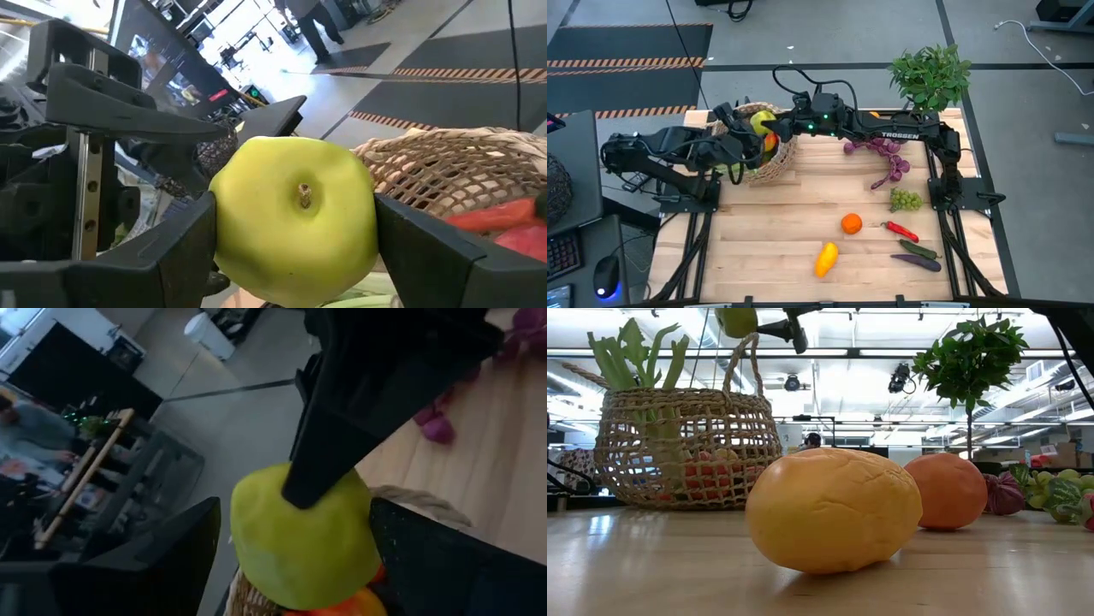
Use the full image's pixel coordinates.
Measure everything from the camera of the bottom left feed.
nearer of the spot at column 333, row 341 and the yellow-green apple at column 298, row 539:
spot at column 333, row 341
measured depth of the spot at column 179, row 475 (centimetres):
295
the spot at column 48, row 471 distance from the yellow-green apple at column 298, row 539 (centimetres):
312
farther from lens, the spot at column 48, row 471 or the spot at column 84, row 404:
spot at column 84, row 404
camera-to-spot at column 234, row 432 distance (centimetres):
276
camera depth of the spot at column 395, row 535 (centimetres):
9
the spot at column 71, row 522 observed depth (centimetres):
192
